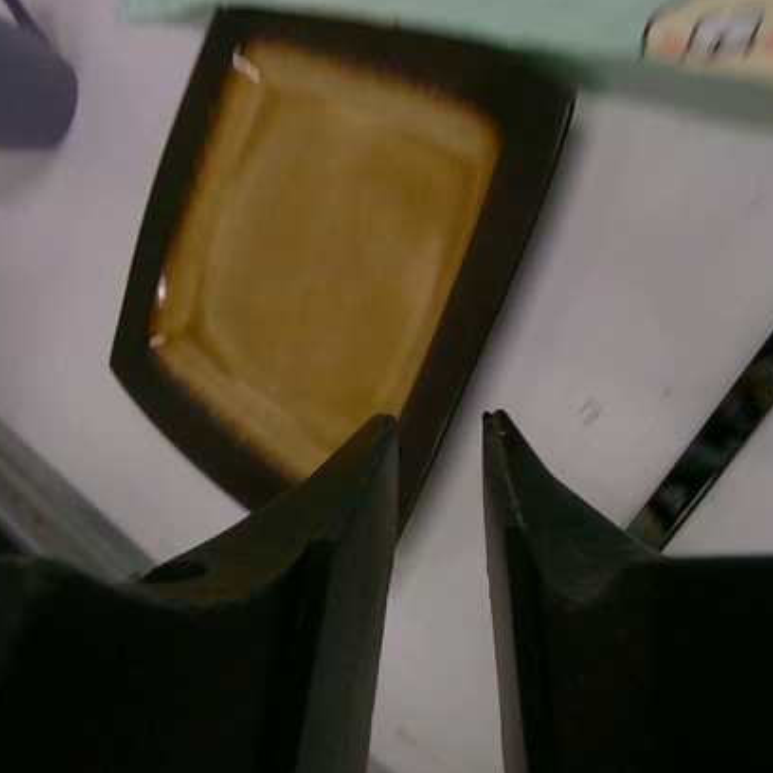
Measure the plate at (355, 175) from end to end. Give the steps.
Actual size ~ 21.1 cm
Edge pixels: (244, 503), (402, 30)
Size in pixels = sqrt((402 - 244)**2 + (503 - 30)**2) = 499 px
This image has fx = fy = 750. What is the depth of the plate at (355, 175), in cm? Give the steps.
Depth = focal length * actual size / size in pixels = 750 * 21.1 / 499 = 31.7 cm
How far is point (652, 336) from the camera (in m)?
0.244
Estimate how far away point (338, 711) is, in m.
0.092
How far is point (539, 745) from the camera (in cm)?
6.8
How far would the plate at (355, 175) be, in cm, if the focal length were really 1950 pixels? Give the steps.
Depth = focal length * actual size / size in pixels = 1950 * 21.1 / 499 = 82.5 cm
